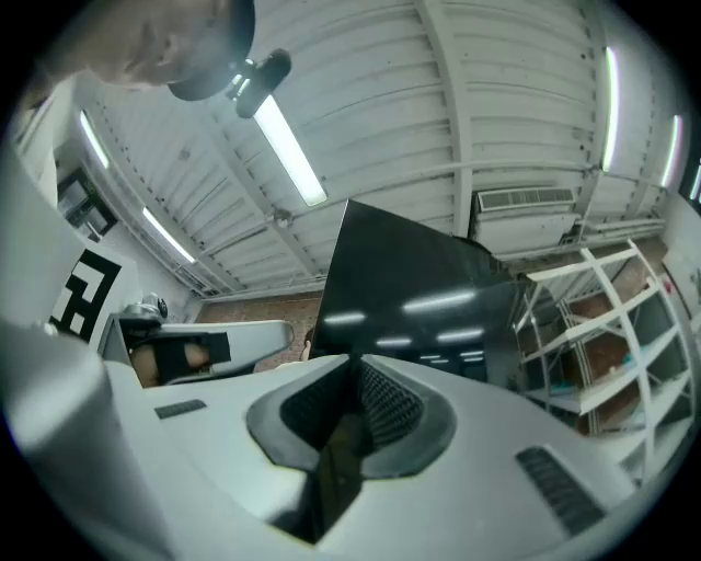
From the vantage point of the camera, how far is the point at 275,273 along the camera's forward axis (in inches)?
107.54

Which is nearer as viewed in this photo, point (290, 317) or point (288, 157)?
point (288, 157)

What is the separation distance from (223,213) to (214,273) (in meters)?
1.409

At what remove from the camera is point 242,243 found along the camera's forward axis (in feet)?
7.320

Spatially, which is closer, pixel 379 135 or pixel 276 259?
pixel 379 135

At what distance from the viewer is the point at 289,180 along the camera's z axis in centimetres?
152.7

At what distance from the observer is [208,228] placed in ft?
6.672

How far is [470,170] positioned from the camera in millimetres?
1077

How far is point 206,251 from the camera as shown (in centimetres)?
229.2

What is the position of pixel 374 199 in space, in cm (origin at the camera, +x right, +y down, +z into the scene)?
(21.2, -81.5, 163.6)

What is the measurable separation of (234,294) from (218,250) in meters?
0.975

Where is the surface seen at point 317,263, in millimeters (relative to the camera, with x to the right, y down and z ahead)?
(-560, -214, 2475)

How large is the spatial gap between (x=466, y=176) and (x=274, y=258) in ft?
8.602

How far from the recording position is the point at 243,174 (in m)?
1.411

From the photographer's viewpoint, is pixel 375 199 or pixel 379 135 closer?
pixel 379 135

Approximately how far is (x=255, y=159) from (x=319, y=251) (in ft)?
4.507

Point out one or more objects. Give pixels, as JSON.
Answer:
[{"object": "screen", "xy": [421, 301]}]

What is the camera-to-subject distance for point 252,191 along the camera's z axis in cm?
152.4
